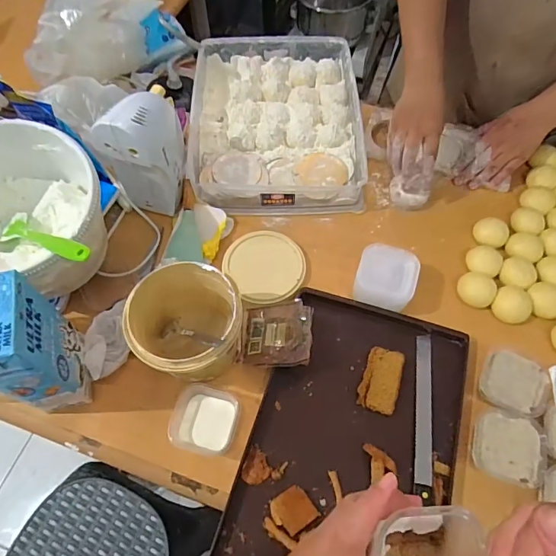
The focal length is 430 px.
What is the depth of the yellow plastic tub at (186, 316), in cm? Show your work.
Endpoints: (122, 321), (242, 321)
Actual size ≈ 15.0 cm
Size in the image = 242 − 122 = 120 px
Distance = focal length × actual size ÷ size in the image = 430 × 15.0 ÷ 120 = 53.8 cm
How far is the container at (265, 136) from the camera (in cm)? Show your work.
Endpoints: (188, 135), (364, 134)
Actual size ≈ 31.4 cm
Size in the image = √((364 − 188)² + (135 − 134)²) = 176 px
Distance = focal length × actual size ÷ size in the image = 430 × 31.4 ÷ 176 = 76.7 cm
